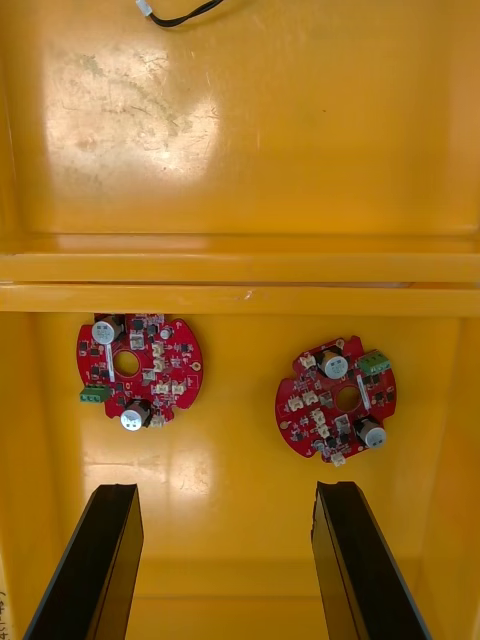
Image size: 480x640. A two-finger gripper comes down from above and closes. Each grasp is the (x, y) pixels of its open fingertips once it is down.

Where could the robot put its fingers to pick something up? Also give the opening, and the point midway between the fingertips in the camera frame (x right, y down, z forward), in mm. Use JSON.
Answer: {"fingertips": [[270, 423], [393, 407]], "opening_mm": 90, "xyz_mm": [74, 77, 286]}

